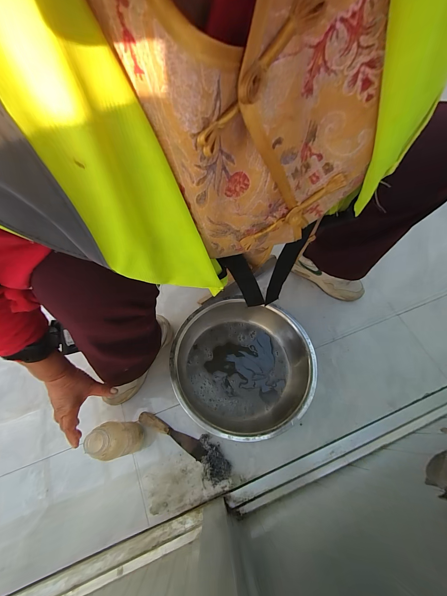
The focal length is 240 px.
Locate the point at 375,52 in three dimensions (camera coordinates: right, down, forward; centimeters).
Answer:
(7.6, -12.2, 13.8)

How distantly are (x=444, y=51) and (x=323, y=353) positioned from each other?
2.044ft

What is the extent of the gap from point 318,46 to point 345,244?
513 millimetres

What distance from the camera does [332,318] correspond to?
2.379 ft

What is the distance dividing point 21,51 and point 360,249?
0.62 metres

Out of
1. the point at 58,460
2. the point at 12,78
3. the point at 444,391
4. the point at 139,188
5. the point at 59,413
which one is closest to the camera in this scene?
the point at 12,78

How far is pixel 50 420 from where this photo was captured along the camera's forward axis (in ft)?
1.83

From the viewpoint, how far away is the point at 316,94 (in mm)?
149

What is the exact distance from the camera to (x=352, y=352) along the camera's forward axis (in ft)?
2.21

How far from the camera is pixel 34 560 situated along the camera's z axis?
0.41m

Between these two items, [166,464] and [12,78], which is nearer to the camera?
[12,78]

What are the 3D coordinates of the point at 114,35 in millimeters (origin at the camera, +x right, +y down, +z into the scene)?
(-48, -113, 113)

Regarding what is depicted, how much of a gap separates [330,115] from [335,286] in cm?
62.5

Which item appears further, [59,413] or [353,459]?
[353,459]

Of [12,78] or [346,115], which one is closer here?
[12,78]

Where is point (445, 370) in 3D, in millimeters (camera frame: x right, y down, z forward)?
(594, 202, 669)

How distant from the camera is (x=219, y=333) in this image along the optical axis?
657 mm

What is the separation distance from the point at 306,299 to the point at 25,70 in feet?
2.40

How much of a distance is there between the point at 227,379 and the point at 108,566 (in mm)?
428

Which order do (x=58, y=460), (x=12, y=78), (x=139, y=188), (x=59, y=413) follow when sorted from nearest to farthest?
(x=12, y=78)
(x=139, y=188)
(x=59, y=413)
(x=58, y=460)

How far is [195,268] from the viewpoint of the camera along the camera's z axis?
217 millimetres

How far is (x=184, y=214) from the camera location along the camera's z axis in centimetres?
17.3

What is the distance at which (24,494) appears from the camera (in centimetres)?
46.2
